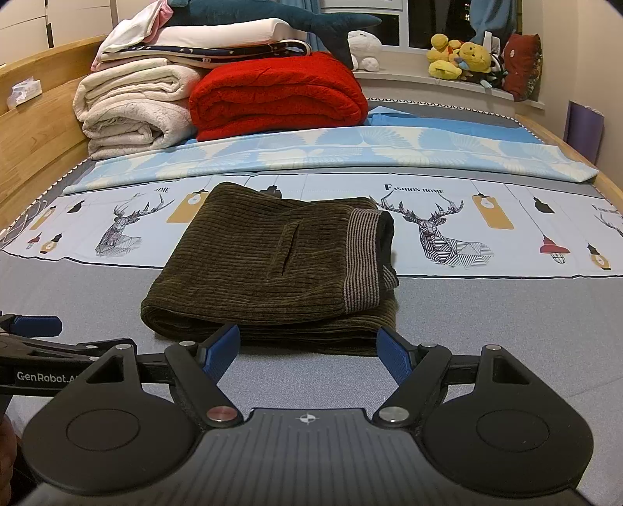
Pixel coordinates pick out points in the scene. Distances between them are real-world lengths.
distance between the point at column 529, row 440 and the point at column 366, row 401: 24.6 centimetres
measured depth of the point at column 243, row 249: 37.3 centimetres
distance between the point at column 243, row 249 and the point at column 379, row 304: 18.5 centimetres
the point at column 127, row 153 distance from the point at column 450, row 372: 121.9 centimetres
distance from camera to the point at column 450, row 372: 8.0 centimetres
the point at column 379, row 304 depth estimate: 29.3 centimetres
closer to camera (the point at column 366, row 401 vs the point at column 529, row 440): The point at column 529, row 440
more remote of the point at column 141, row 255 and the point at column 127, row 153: The point at column 127, row 153
